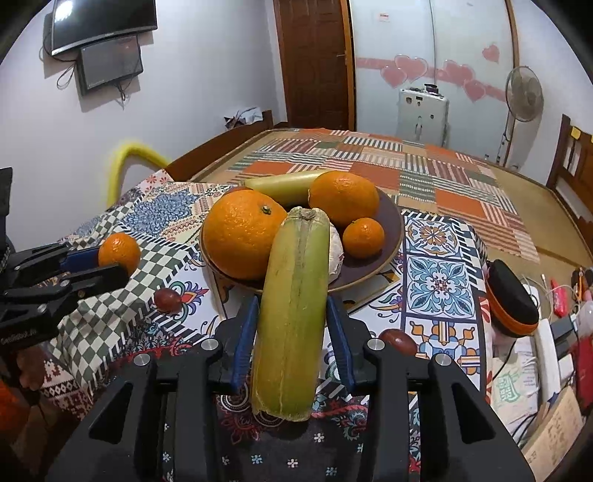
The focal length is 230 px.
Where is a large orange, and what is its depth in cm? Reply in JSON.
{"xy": [239, 228], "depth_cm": 13.9}
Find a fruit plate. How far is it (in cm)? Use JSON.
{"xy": [355, 271], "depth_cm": 16.2}
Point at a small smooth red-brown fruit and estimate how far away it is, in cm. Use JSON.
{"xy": [400, 340], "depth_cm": 12.2}
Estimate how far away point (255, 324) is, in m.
0.104
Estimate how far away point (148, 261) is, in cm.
22.8
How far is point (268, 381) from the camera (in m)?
0.093
